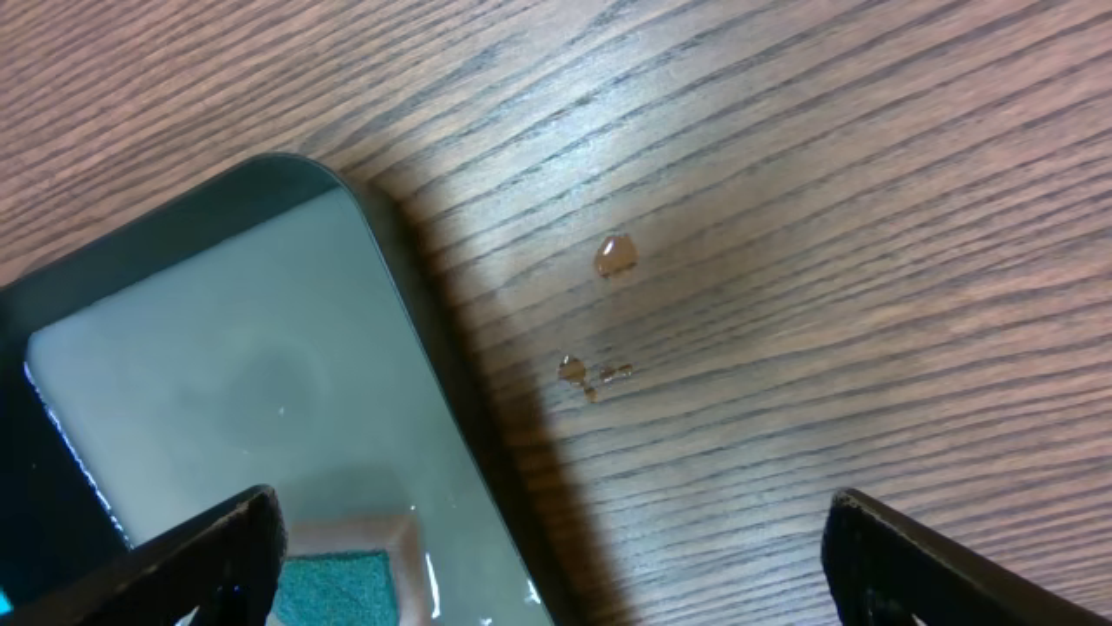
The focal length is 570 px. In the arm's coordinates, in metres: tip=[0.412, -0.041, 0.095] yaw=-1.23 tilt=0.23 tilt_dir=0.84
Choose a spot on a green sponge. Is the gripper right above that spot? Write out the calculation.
Green sponge: pixel (334, 585)
Spot straight below the gripper: (585, 347)
Offset right in the picture ≈ -0.083 m
Offset up in the picture ≈ -0.081 m
Picture right, in the arm's axes = (cos(yaw), sin(yaw)) = (cos(-1.23), sin(-1.23)) = (0.334, -0.942)
Picture up, in the arm's axes = (-sin(yaw), cos(yaw)) = (0.942, 0.334)
Move = offset right * picture right + offset up * picture up = -0.083 * (0.334, -0.942) + (-0.081) * (0.942, 0.334) = (-0.104, 0.051) m
Target = tip + move = (0.412, -0.041) + (-0.104, 0.051) = (0.308, 0.010) m
Length of the move = sqrt((-0.104)^2 + 0.051^2) = 0.116 m
Lined up (within 0.02 m)? 0.116 >= 0.02, so no
